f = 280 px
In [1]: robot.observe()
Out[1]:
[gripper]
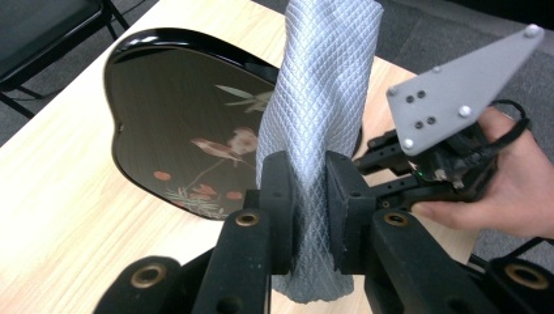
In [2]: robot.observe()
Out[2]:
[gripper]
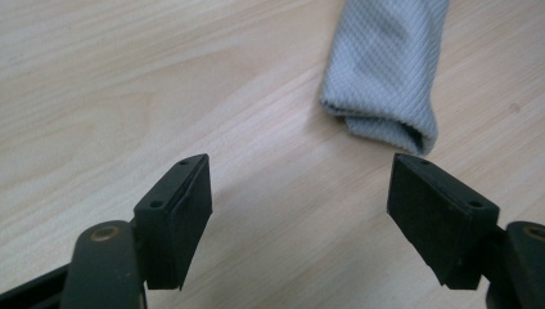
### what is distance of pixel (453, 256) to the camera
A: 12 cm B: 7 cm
B

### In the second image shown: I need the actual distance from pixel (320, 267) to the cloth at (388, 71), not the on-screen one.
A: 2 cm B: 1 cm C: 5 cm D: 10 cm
D

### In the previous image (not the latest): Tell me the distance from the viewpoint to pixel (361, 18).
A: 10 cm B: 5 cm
A

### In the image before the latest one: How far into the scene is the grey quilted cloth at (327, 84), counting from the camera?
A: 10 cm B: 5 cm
A

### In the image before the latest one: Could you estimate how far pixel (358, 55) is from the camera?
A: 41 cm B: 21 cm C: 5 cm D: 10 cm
D

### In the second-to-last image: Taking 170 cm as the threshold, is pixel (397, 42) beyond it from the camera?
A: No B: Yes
A

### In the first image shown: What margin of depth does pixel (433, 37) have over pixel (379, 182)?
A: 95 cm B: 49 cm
A

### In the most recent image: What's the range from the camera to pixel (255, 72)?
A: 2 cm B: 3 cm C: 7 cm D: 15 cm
D

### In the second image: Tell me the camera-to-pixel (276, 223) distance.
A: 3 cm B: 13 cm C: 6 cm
B

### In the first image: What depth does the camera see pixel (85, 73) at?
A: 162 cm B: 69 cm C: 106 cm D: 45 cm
D

